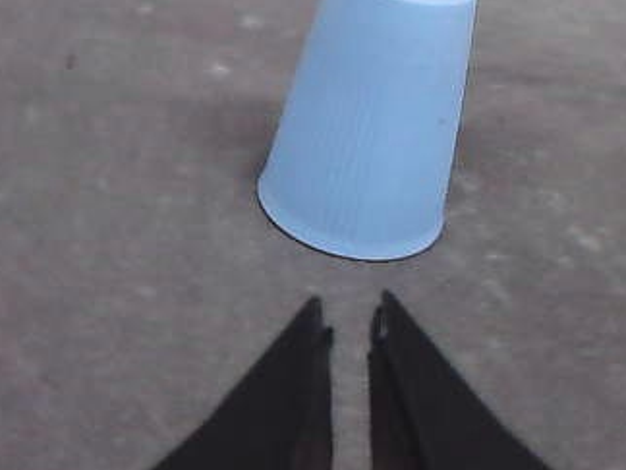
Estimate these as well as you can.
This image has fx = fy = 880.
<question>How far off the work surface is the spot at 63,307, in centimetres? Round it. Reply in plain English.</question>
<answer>It's 0 cm up.</answer>
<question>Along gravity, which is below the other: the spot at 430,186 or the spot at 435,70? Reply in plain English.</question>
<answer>The spot at 430,186 is lower.</answer>
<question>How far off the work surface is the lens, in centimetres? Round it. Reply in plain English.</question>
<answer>It's 22 cm up.</answer>
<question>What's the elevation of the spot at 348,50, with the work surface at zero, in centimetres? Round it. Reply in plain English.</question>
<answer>It's 9 cm up.</answer>
